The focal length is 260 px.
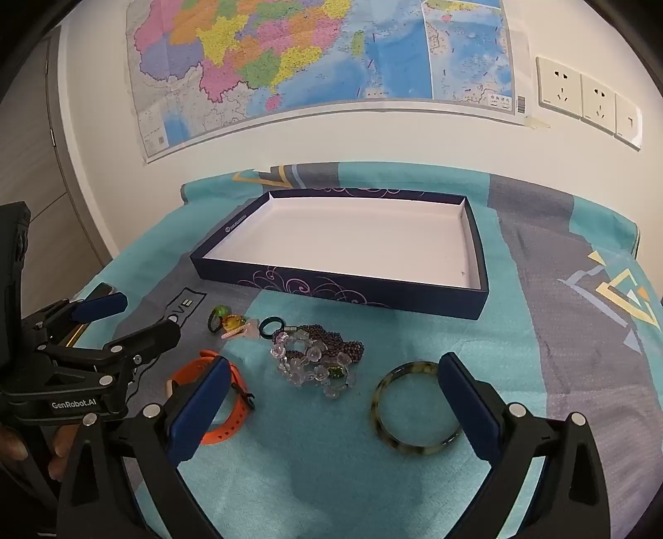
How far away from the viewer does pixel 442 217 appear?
0.305 metres

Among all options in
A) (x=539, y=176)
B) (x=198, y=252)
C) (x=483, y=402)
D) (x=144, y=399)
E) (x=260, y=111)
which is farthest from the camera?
(x=260, y=111)

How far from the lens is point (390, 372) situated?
155 mm

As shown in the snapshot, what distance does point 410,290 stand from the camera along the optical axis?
18.2 centimetres

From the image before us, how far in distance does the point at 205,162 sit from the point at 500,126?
2.013 ft

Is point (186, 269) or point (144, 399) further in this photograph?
point (186, 269)

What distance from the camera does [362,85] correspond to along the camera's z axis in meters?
0.307

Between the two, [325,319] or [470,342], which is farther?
[325,319]

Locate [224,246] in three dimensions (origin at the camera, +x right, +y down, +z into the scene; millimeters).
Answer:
(-138, -51, 301)

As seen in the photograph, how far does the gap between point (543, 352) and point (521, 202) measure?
28.7cm

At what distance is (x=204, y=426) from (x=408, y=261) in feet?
0.734

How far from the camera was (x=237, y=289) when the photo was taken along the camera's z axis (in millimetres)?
250

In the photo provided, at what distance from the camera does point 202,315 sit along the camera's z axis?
22.7 centimetres

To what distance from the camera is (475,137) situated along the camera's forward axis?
0.298 m

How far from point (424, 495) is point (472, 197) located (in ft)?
1.292

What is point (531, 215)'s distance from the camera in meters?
0.311

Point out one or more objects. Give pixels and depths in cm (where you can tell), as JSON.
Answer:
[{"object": "mottled green bangle", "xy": [417, 409]}, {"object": "shallow dark blue box", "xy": [340, 290], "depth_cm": 20.7}, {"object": "dark ring", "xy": [272, 326]}, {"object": "orange wristband", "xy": [224, 404]}]

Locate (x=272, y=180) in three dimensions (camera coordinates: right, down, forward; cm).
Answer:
(-11.8, -20.8, 46.1)
